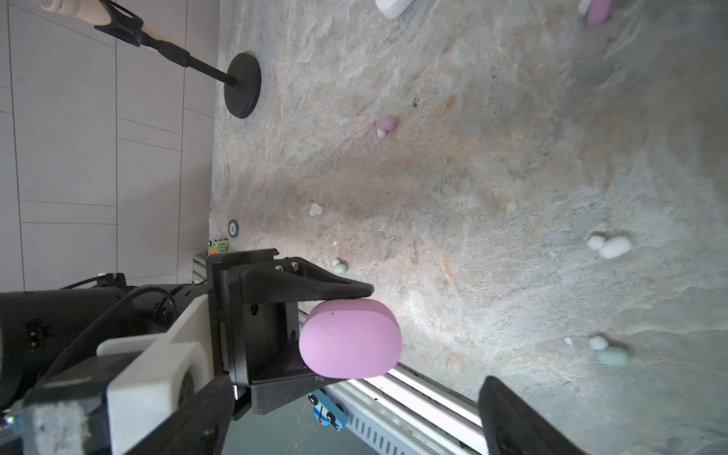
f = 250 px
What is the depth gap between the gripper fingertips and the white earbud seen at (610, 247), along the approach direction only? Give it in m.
Something like 0.133 m.
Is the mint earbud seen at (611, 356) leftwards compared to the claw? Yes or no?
no
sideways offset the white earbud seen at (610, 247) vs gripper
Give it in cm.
Approximately 22.0 cm to the right.
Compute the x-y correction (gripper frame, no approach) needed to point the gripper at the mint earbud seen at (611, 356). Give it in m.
It's 0.225 m to the right and 0.095 m down.
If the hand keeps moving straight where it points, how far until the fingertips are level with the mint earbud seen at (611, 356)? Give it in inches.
3.8 in in the pointing direction.
